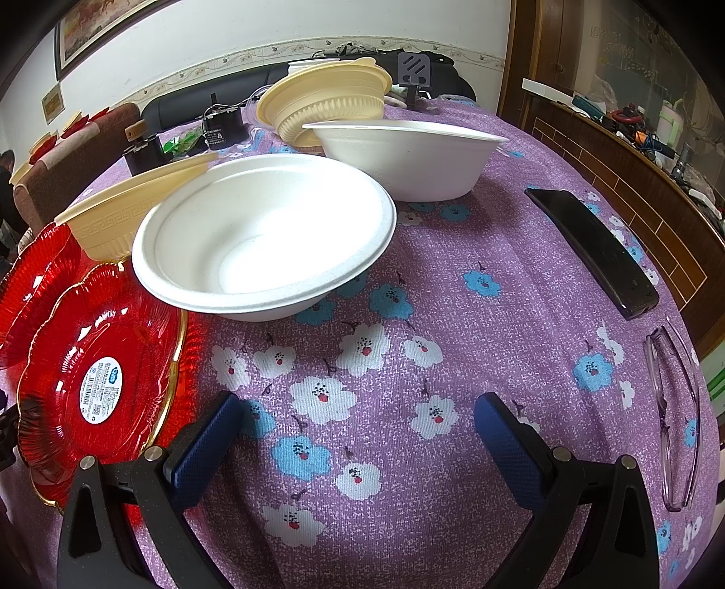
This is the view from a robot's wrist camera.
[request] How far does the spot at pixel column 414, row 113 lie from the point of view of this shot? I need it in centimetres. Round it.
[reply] 37 centimetres
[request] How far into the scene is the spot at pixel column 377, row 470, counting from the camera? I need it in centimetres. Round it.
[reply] 10 centimetres
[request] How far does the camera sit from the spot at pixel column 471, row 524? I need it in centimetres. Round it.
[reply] 8 centimetres
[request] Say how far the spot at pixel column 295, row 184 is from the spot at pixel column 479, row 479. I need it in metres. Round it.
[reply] 0.19 metres
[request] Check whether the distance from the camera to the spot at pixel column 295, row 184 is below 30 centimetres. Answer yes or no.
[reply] Yes
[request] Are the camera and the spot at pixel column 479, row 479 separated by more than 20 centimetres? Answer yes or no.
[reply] No
